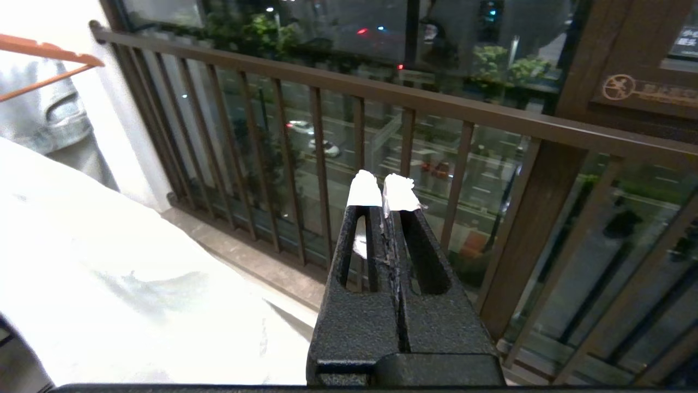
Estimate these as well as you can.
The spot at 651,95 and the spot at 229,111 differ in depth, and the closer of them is the spot at 651,95.
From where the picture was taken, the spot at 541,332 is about 896 millimeters away.
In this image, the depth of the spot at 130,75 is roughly 1216 millimeters.
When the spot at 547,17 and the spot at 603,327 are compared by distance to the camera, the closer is the spot at 547,17.
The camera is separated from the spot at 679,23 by 431 millimeters.
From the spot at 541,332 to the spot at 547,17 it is 745 millimeters.
